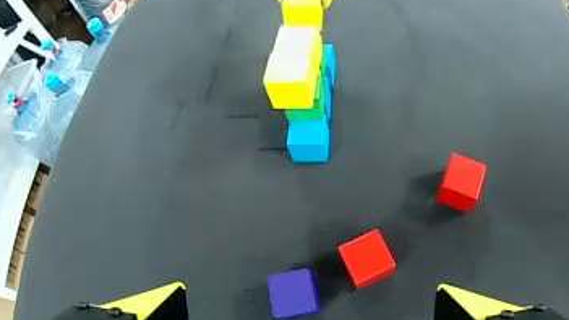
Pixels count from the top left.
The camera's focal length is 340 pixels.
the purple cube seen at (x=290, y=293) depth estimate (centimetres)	22.0
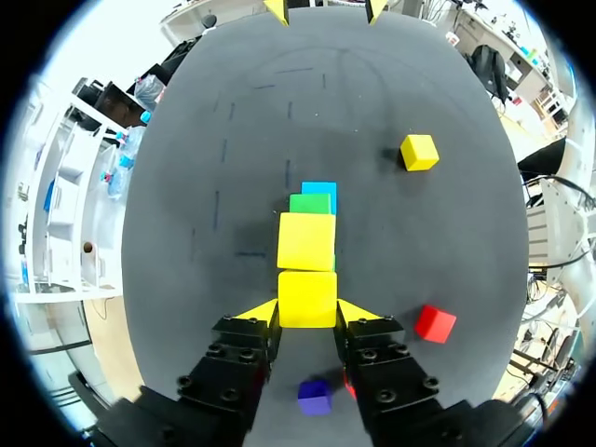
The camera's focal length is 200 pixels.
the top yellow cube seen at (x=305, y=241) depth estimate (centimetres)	10.5
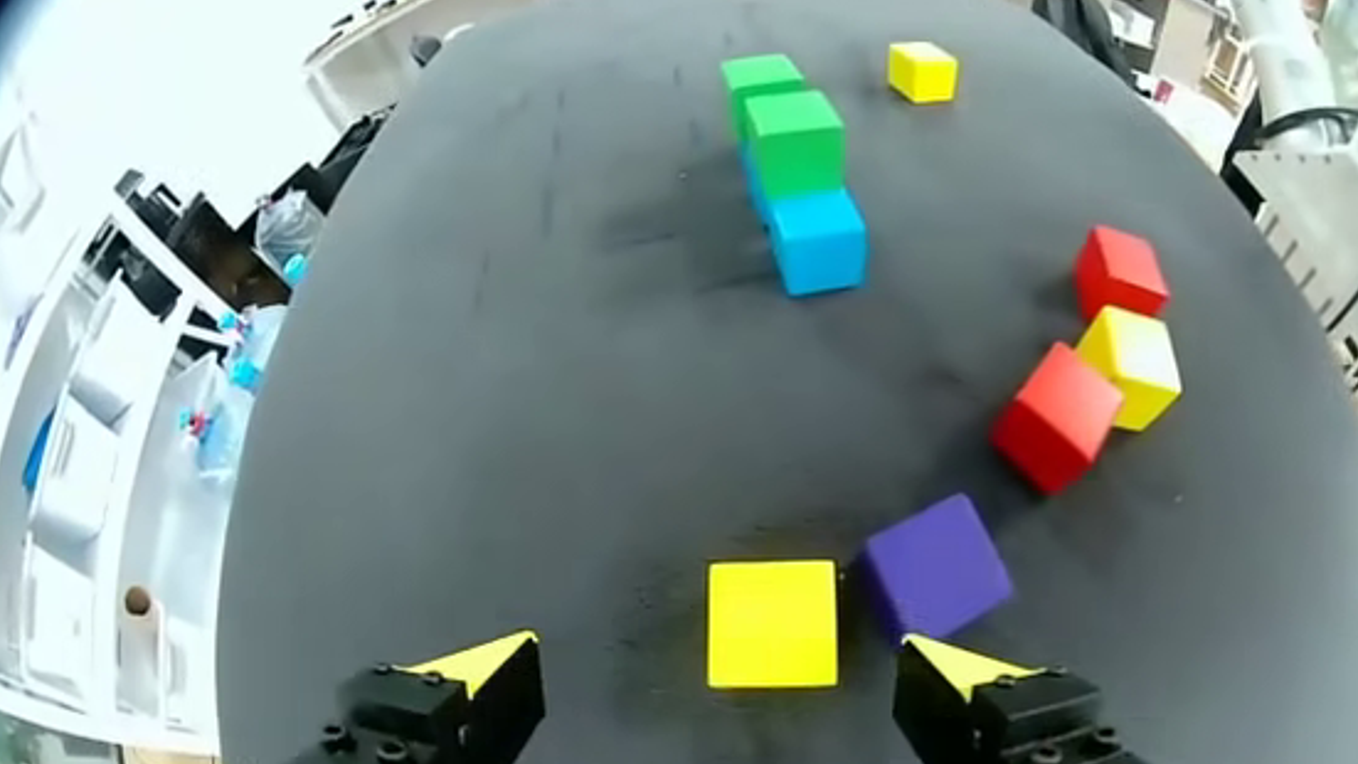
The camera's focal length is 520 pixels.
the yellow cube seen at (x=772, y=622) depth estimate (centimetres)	11.6
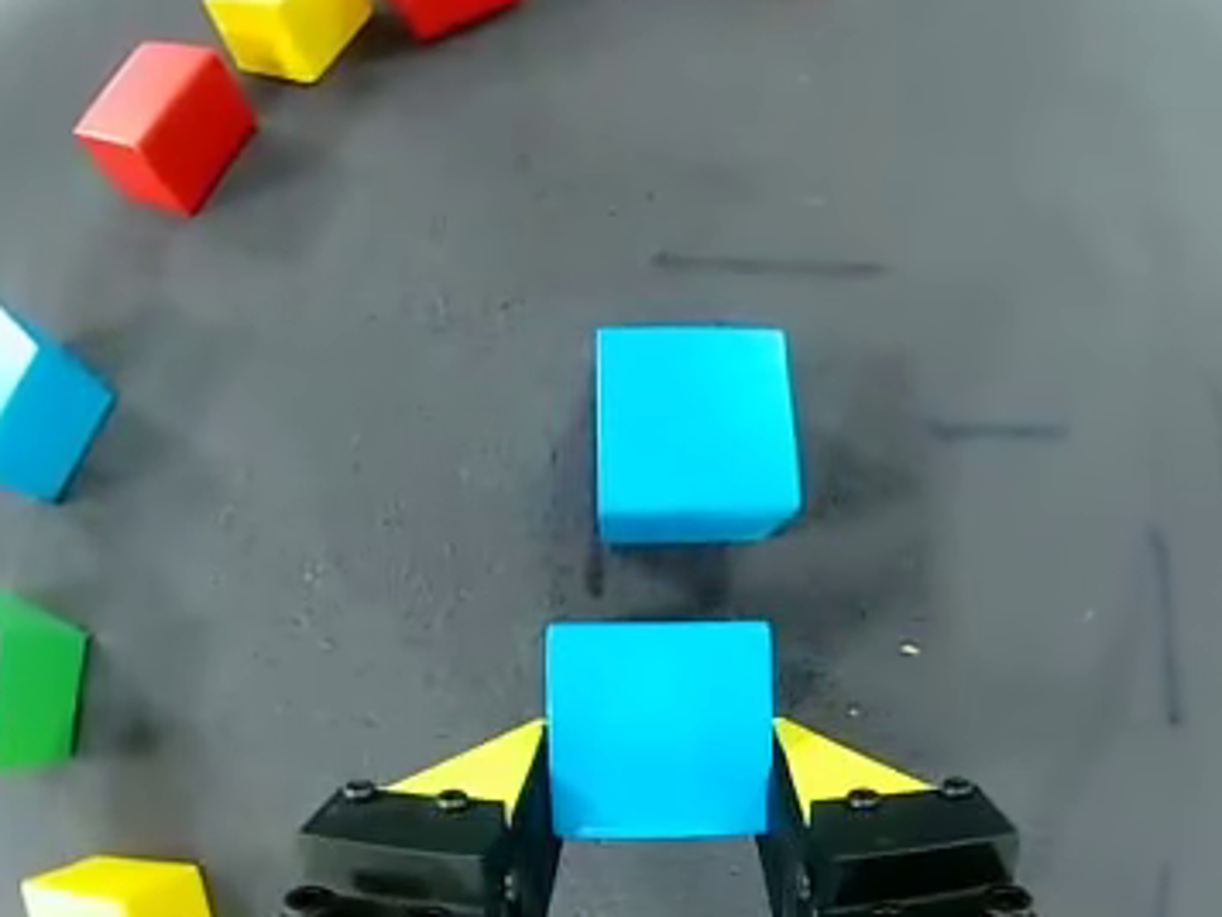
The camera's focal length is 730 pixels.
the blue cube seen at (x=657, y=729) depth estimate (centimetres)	9.2
